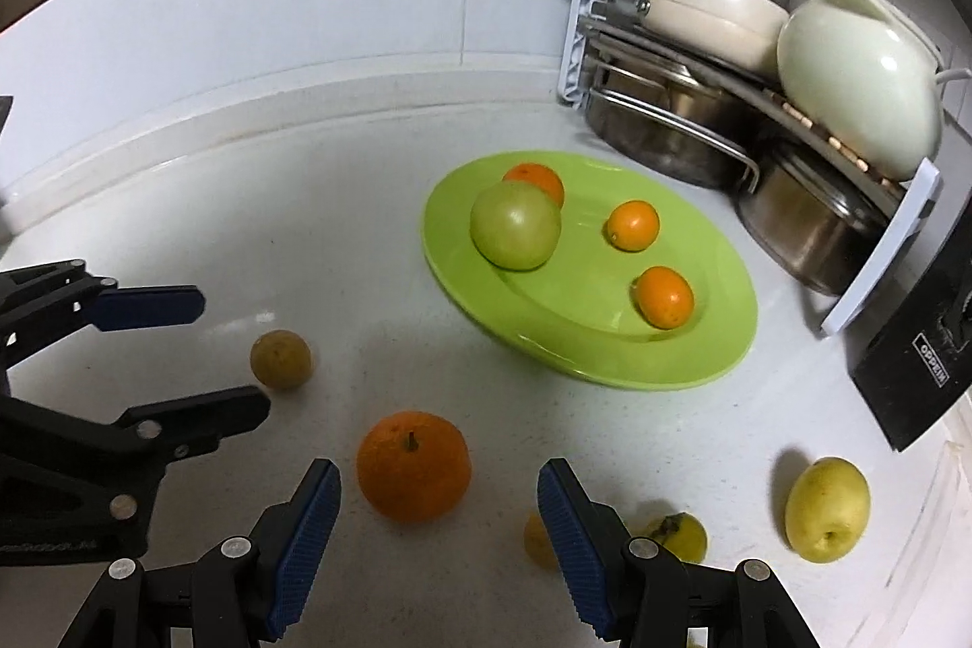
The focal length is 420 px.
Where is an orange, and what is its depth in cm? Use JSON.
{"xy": [412, 463], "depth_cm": 13.0}
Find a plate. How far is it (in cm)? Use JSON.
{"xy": [569, 312], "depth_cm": 21.3}
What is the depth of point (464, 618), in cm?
12.8
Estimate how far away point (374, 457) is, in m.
0.14
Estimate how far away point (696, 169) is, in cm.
32.0
